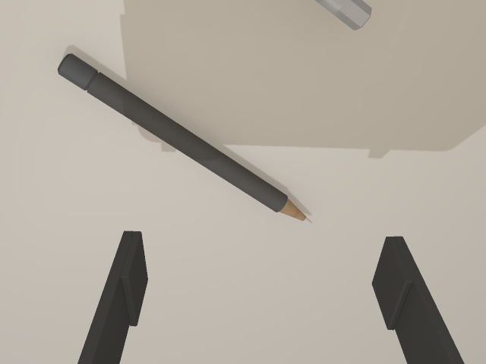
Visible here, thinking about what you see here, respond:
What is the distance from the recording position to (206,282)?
21.6 cm

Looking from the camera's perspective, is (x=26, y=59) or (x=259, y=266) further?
(x=259, y=266)

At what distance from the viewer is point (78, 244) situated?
0.203 meters

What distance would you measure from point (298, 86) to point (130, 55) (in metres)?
0.065

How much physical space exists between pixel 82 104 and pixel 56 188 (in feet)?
0.146

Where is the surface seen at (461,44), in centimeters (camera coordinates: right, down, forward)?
(8.1, -5.1, 15.2)

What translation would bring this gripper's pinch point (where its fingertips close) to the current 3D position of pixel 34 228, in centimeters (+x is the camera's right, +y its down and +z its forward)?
(-10.6, -0.2, 6.6)

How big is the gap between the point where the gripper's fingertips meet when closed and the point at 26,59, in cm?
11.5

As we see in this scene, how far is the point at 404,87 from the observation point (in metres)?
0.160

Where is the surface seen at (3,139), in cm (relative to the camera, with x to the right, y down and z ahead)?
(-10.0, -1.8, 17.2)

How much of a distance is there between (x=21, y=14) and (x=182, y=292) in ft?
0.484

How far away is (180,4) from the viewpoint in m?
0.145

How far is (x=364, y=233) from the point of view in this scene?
0.653ft

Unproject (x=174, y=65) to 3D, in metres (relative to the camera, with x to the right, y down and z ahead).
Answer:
(-0.026, -0.044, 0.156)

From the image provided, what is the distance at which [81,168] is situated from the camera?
7.08 inches

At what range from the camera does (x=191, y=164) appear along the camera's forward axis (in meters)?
0.179

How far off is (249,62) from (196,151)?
40 mm

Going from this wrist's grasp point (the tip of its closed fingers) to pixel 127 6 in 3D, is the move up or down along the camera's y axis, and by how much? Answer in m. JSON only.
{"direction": "up", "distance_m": 0.086}

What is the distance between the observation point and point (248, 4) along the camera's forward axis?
145 mm

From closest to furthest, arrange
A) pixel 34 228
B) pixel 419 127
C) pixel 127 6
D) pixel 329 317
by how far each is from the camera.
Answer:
pixel 127 6, pixel 419 127, pixel 34 228, pixel 329 317

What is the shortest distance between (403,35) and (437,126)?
42 mm

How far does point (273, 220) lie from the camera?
7.67 inches

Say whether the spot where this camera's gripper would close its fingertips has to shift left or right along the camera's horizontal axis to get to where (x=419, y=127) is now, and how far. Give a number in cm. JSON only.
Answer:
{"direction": "right", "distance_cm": 6.6}

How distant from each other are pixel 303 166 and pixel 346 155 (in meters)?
0.019

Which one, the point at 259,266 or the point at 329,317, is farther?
the point at 329,317

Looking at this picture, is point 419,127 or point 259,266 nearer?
point 419,127

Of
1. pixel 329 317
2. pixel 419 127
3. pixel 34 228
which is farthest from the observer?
pixel 329 317
